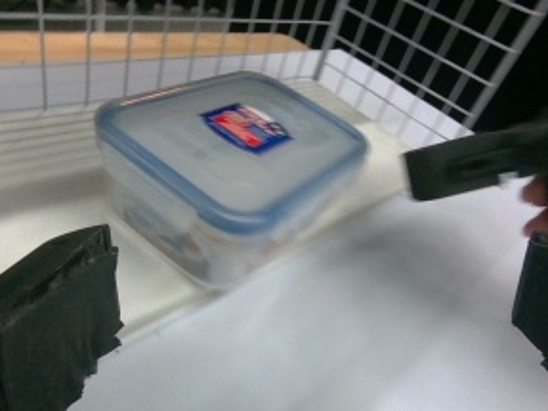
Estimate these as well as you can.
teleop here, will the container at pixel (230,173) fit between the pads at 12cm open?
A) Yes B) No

A

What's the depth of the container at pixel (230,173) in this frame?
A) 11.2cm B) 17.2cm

B

